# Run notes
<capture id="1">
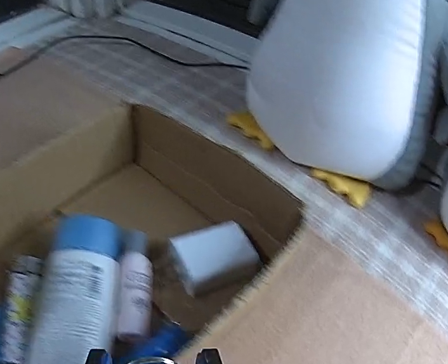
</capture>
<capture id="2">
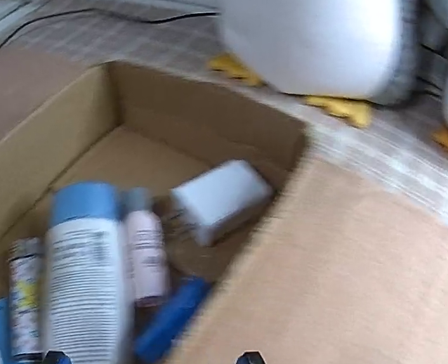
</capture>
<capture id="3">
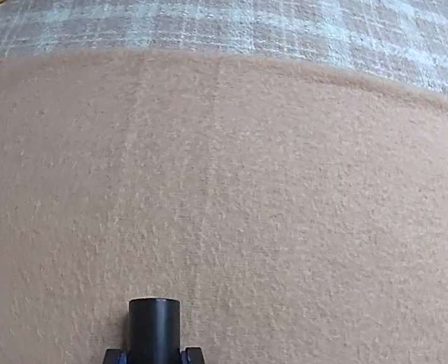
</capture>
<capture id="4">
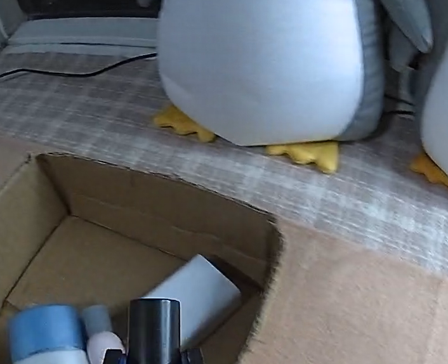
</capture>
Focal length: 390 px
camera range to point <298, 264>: 24.0 cm
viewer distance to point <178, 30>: 26.5 cm
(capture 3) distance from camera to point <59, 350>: 11.6 cm
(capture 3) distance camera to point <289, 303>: 12.8 cm
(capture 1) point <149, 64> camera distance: 46.9 cm
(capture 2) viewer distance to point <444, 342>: 19.9 cm
